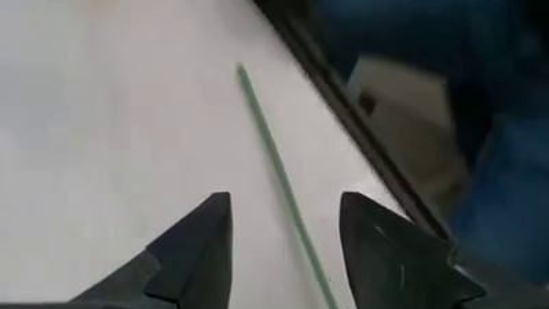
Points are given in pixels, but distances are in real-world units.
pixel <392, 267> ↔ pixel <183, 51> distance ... 236 millimetres.
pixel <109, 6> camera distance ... 284 millimetres.
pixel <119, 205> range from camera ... 224 millimetres.
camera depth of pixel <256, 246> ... 235 millimetres.
